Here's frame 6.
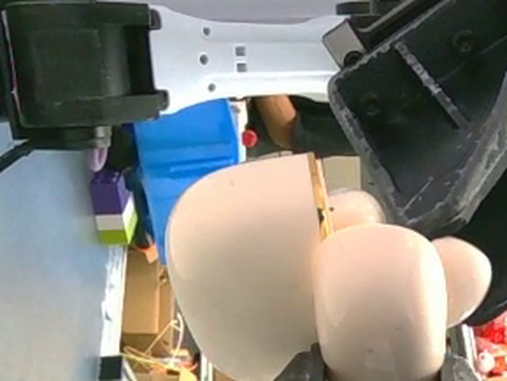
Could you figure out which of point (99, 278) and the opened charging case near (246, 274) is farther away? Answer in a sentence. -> Point (99, 278) is farther.
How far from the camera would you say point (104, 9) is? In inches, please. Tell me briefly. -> 17.9 inches, roughly.
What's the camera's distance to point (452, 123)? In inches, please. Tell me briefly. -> 7.1 inches.
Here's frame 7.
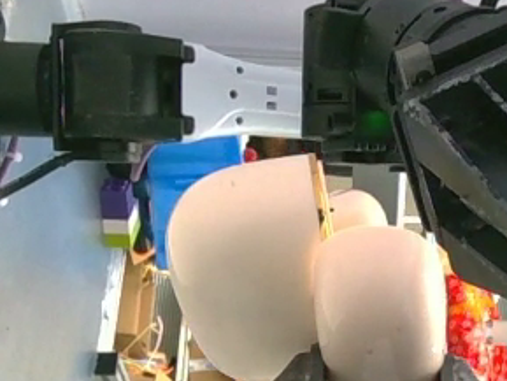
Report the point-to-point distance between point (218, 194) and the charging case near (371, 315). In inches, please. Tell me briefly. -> About 1.5 inches, straight-line.
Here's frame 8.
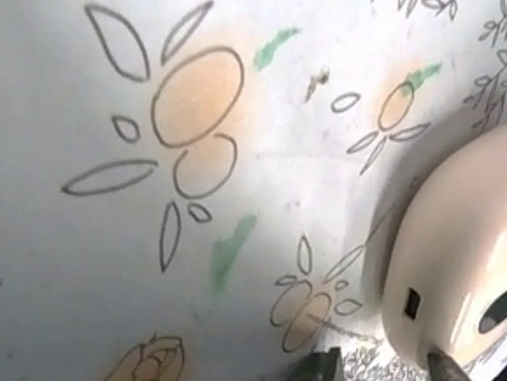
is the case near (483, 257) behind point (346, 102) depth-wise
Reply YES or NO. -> YES
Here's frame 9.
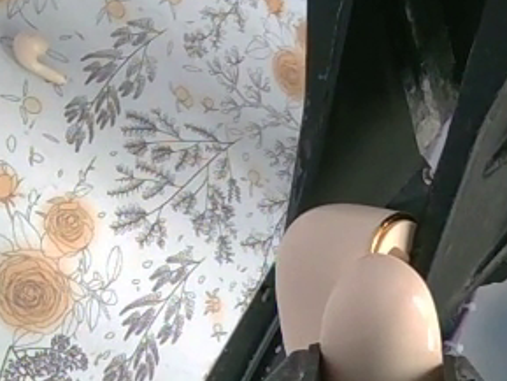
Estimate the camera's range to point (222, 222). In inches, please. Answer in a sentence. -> The depth is 19.0 inches.
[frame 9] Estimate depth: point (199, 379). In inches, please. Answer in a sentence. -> It's roughly 17.3 inches from the lens.
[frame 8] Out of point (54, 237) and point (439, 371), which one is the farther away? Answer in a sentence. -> Point (439, 371) is the more distant one.
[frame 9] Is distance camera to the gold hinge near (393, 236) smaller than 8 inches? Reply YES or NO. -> YES
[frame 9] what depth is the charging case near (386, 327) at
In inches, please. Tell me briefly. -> Depth: 5.0 inches.
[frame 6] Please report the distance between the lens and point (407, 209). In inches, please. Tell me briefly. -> 6.1 inches, roughly.
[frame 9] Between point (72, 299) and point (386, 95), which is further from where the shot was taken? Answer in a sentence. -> Point (72, 299) sits farther back.
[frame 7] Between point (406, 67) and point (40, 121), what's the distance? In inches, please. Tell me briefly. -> Best guess: 13.7 inches.
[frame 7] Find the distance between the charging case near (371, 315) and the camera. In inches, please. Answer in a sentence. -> It's roughly 4.6 inches from the lens.
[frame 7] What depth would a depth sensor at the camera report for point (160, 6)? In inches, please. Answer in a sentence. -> That's 35.4 inches.
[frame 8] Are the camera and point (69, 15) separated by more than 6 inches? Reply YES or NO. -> NO
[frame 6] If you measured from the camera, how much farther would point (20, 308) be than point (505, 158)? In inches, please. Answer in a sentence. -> The gap is 20.0 inches.
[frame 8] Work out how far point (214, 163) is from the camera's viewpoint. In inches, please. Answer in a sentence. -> Point (214, 163) sits about 3.7 inches away.
